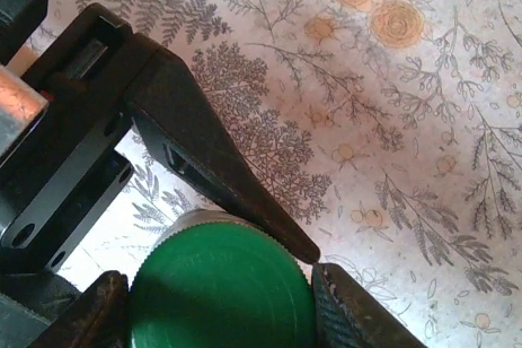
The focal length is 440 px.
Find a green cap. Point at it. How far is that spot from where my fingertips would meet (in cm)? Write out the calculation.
Where the fingertips would meet: at (218, 289), depth: about 9.6 cm
Green cap: at (223, 306), depth: about 8.9 cm
Ahead = object depth - fingertip depth = 8.9 - 9.6 = -0.7 cm
Right of the fingertips: about 0.1 cm
Down from the fingertips: about 0.1 cm
Total distance = sqrt(ahead^2 + right^2 + down^2) = sqrt((-0.7)^2 + 0.1^2 + 0.1^2) = 0.7 cm
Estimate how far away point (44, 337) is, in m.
0.064
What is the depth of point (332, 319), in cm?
8.1
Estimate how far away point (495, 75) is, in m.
0.307
